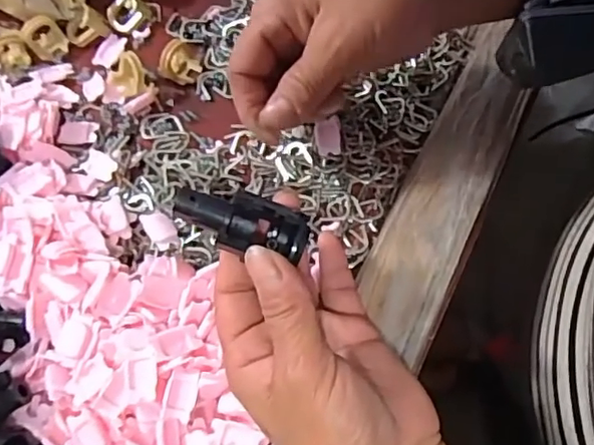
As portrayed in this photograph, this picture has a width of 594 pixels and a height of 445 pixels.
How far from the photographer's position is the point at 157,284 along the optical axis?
0.930 feet

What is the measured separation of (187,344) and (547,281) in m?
0.20

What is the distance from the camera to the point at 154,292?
0.28 meters

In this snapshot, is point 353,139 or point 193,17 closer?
point 353,139

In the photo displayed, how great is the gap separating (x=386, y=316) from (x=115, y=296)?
130 millimetres

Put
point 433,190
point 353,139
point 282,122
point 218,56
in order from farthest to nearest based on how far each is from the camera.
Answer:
1. point 218,56
2. point 353,139
3. point 433,190
4. point 282,122

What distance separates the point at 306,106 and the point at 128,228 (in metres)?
0.12

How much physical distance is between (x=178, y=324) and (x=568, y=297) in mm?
207

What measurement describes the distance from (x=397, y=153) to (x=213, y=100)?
118 mm

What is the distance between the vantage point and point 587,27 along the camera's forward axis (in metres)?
0.26

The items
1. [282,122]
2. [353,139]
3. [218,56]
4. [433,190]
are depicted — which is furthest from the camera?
[218,56]

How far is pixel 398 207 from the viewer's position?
30.0cm

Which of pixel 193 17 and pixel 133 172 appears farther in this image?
pixel 193 17

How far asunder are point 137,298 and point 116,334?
0.74 inches

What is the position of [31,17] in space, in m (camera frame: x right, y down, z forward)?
(-0.160, -0.124, 0.363)

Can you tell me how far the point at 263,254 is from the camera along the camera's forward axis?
0.22 m

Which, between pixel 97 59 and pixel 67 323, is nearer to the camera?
pixel 67 323

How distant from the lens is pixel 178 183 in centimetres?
33.1

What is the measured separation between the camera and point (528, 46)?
0.843 ft

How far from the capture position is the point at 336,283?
0.27m

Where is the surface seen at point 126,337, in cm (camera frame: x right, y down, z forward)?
(-7.9, 5.3, 27.6)

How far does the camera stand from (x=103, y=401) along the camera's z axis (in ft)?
0.87

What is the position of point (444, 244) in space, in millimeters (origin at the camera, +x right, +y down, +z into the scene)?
(76, 11, 291)
